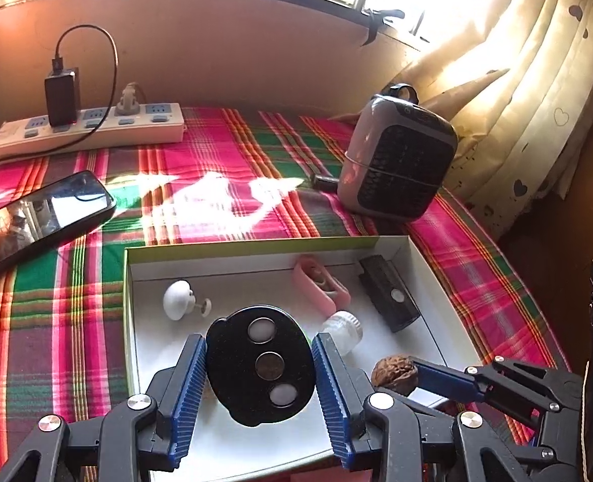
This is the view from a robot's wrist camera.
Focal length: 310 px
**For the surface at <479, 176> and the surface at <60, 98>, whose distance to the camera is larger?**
Looking at the surface at <479, 176> and the surface at <60, 98>, the one further back is the surface at <479, 176>.

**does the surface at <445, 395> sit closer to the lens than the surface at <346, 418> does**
Nope.

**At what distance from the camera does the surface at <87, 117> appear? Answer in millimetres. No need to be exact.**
The camera depth at the surface at <87, 117> is 299 mm.

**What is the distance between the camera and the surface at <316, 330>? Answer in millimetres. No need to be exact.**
In camera coordinates, the surface at <316, 330> has a depth of 219 mm.

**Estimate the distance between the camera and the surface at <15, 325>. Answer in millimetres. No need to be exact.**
Along the camera's viewing axis, the surface at <15, 325> is 140 mm out.

